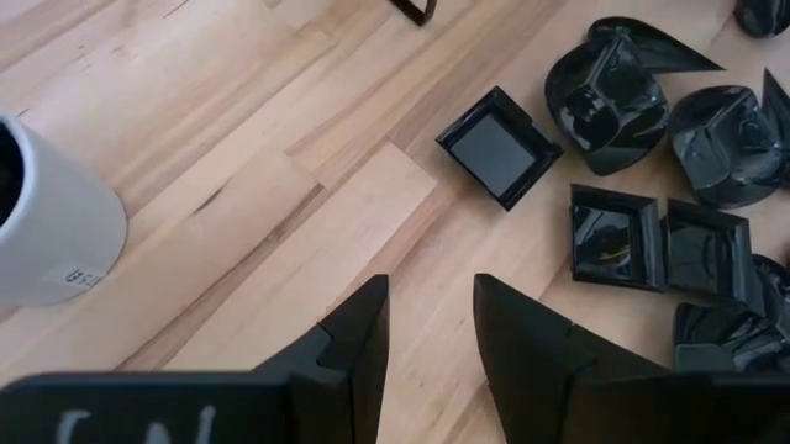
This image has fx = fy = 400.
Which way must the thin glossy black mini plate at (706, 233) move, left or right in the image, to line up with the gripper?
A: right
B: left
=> B
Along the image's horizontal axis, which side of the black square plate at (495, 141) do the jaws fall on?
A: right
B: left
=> B
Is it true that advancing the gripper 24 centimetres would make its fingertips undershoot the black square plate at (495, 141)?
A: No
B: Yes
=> A
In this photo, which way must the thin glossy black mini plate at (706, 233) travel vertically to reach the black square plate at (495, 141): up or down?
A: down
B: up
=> B
